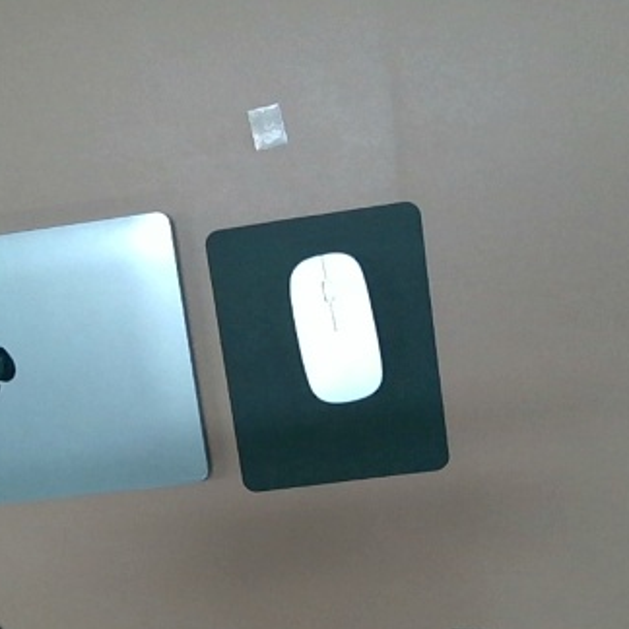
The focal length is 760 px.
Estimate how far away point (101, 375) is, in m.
0.59
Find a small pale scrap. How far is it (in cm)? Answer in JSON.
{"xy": [266, 127], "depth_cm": 56.2}
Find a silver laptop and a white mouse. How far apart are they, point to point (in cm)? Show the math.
Silver laptop: at (0, 369), depth: about 59.3 cm
White mouse: at (336, 334), depth: about 58.0 cm
Gap in the image plane: about 26.5 cm
Depth gap = 59.3 - 58.0 = 1.3 cm
Straight-line distance = sqrt(gap in the image plane^2 + depth gap^2) = sqrt(26.5^2 + 1.3^2) = 26.5 cm
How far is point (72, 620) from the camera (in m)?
0.63
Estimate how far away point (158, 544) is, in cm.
61.7
